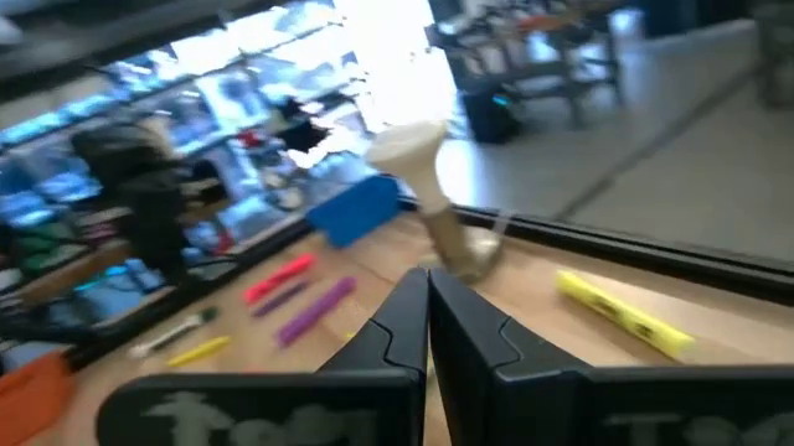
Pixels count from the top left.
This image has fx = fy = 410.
**Question:** the yellow marker @ (x=674, y=342) less than 130 mm from the end effector fingertips
(yes/no)
**Answer:** no

